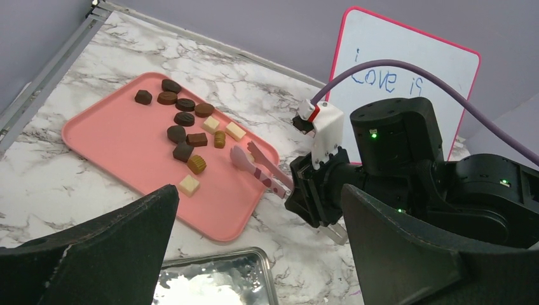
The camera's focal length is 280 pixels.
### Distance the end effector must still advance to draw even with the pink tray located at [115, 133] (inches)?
Roughly 8.9 in ahead of the tips.

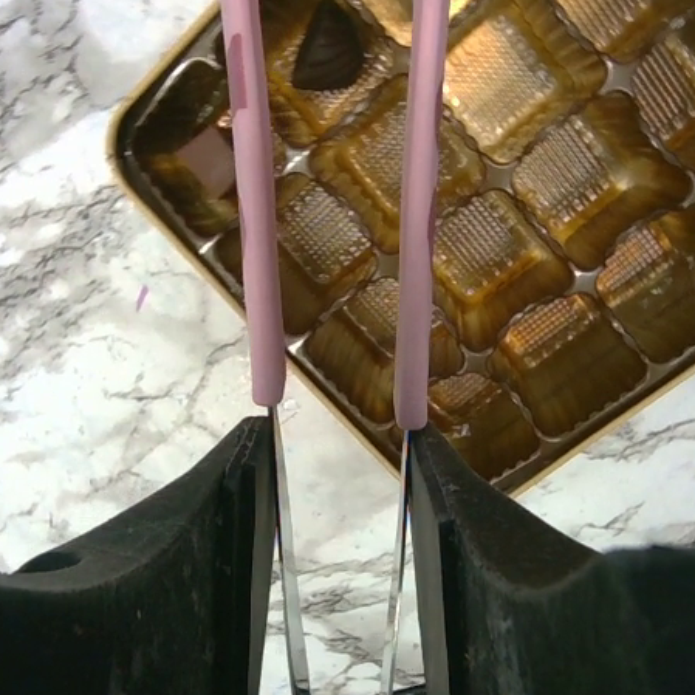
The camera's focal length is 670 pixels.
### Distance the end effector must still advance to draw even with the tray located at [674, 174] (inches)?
Roughly 3.6 in ahead of the tips.

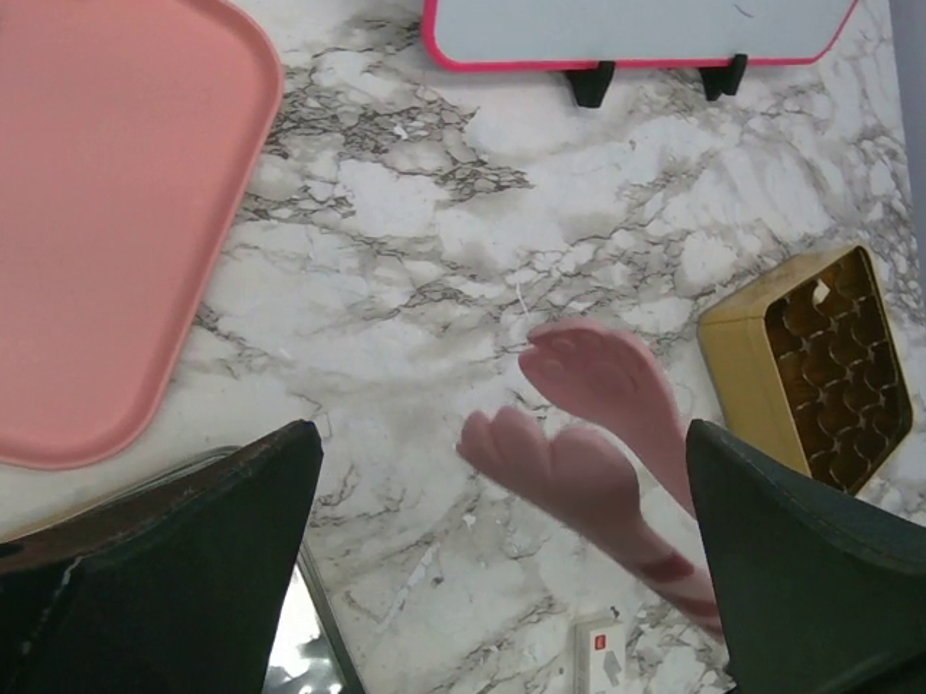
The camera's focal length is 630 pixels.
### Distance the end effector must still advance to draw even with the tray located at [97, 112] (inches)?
Roughly 6.7 in ahead of the tips.

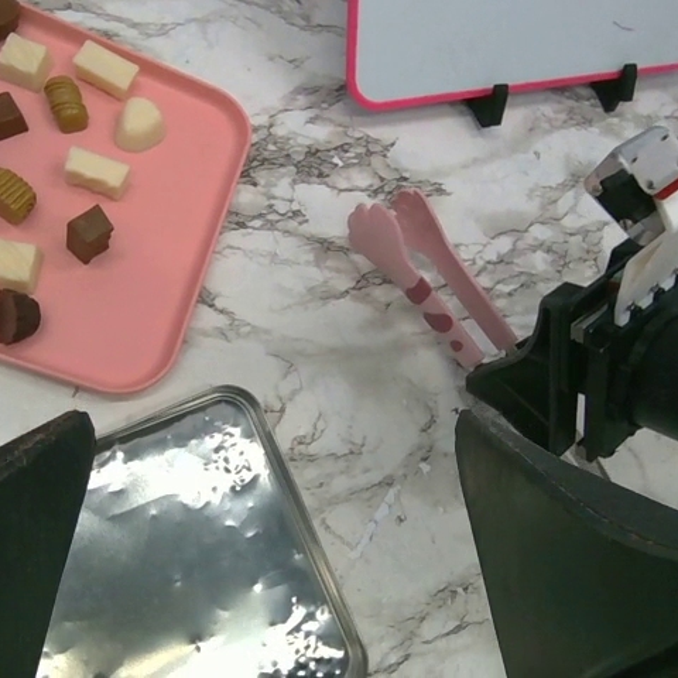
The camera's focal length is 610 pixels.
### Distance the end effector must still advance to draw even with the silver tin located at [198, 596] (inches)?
Roughly 1.0 in ahead of the tips.

